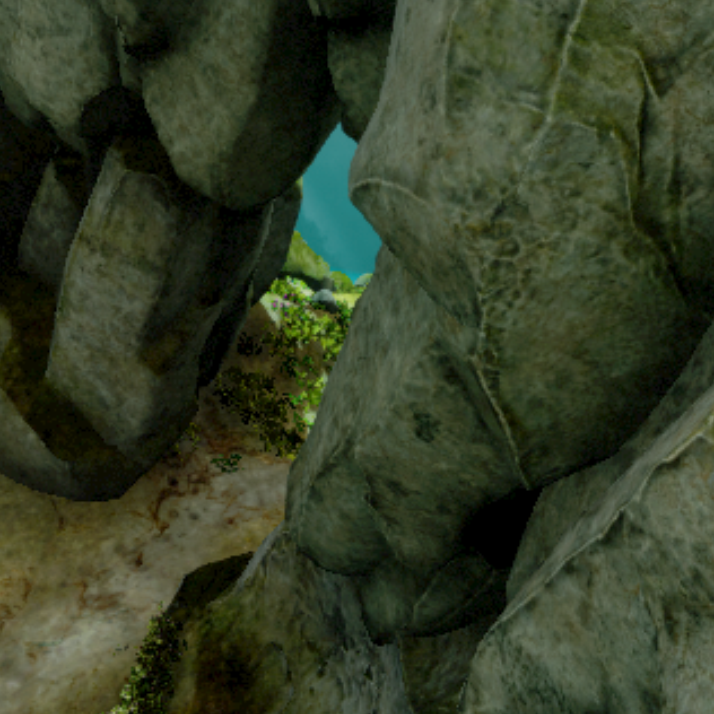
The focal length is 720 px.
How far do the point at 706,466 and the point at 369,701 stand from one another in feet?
18.9

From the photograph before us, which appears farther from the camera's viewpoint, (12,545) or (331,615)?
(12,545)

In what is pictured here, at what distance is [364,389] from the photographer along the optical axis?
553 cm

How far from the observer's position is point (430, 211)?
344cm

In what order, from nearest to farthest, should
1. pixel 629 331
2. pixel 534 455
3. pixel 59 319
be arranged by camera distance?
1. pixel 629 331
2. pixel 534 455
3. pixel 59 319

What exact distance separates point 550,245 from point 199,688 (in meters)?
7.51

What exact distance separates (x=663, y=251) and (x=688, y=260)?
6.7 inches

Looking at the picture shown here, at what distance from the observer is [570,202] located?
323 cm

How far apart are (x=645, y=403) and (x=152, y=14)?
7547 millimetres

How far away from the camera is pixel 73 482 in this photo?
13973mm

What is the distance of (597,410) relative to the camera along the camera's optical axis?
13.0 ft

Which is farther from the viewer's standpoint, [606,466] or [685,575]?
[606,466]

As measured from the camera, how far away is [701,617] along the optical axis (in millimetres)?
2790

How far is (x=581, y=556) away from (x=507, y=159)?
178cm

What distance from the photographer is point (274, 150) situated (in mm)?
9465

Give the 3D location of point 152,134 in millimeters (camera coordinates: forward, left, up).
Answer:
(11886, 3516, 3865)

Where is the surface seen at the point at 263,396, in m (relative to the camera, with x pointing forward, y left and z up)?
(17.64, 2.26, -0.82)

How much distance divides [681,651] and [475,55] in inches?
98.9

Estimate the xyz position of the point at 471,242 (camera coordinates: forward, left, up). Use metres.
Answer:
(3.34, -0.53, 0.55)

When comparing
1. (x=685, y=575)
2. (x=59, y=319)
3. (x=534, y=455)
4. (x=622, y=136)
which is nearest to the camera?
(x=685, y=575)

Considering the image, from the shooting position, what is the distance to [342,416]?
597cm

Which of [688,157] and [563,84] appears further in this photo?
[688,157]

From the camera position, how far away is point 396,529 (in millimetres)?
5719
